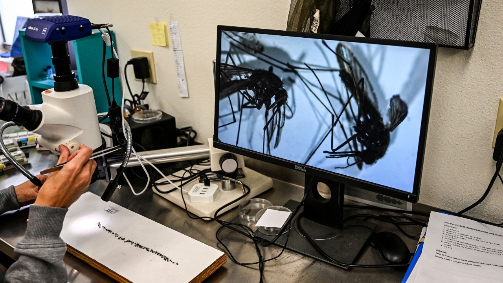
Prompt: how far away is the metal tweezers from the camera in this shot
(a) 2.0m (b) 0.7m (c) 1.2m
Response: c

Prompt: Which object has the greater depth, the monitor stand or the metal rod located at (168, 155)?
(a) the metal rod (b) the monitor stand
Response: a

Prompt: depth check: point (147, 199) beyond point (316, 152)?
(a) Yes (b) No
Response: a

Prompt: Tell me if point (205, 116) is farther away than point (330, 205).
(a) No (b) Yes
Response: b

